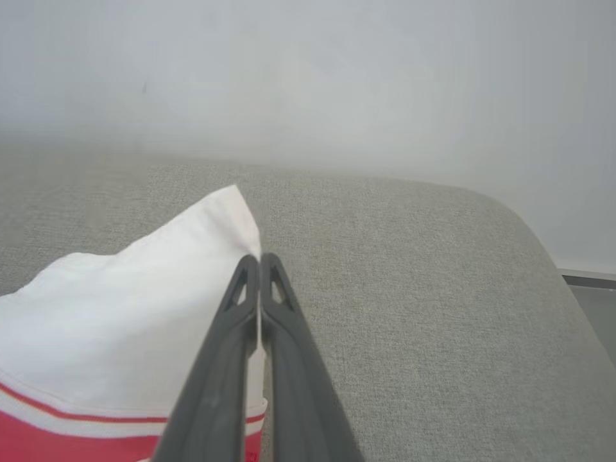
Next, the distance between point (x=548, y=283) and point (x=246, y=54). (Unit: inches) Roughly 15.6 inches
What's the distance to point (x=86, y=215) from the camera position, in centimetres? Roughly 24.8 centimetres
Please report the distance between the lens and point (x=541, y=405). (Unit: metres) Roughly 0.219 metres
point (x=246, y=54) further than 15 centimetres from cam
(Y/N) Y
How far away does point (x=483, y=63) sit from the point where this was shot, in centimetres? Roughly 39.8 centimetres
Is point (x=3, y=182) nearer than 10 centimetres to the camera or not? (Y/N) N
